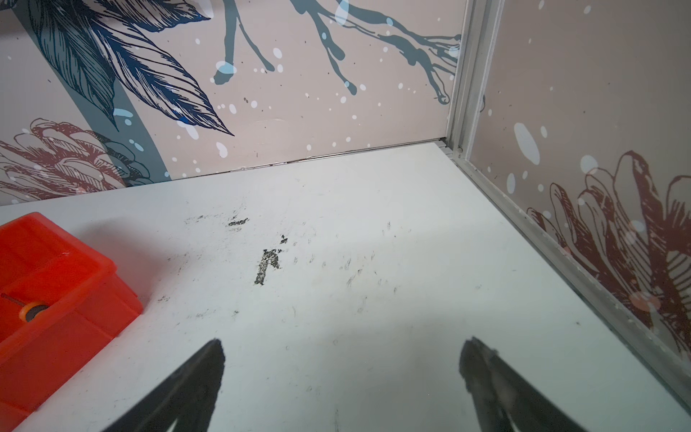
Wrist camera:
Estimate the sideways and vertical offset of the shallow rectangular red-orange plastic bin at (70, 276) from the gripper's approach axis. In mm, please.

307 millimeters left, 96 millimeters down

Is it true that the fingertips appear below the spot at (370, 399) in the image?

no

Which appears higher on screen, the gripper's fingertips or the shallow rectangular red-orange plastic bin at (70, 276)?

the shallow rectangular red-orange plastic bin at (70, 276)

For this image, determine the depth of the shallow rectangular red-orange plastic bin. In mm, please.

approx. 273 millimeters

